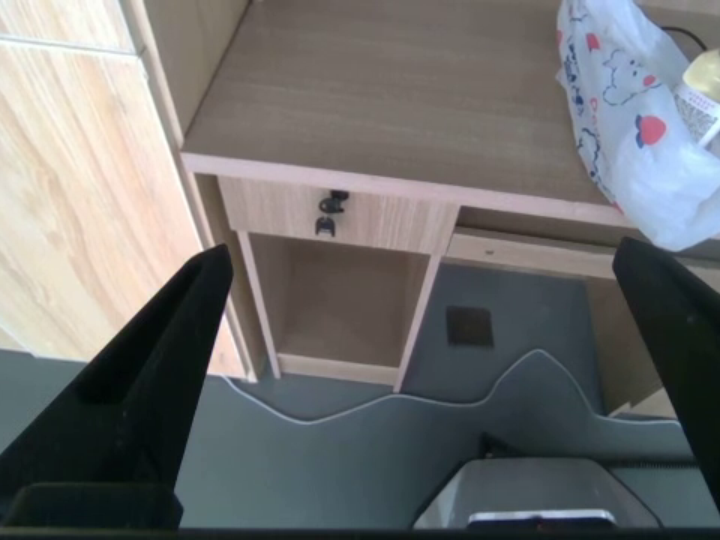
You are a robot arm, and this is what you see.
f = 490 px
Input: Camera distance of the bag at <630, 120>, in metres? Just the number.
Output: 0.436
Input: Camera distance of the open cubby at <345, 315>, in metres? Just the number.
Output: 1.038
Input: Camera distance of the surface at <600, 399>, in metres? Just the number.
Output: 1.082
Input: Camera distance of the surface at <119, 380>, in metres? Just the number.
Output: 0.089
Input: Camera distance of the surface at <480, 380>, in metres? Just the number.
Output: 1.096
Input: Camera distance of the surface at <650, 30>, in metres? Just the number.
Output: 0.598
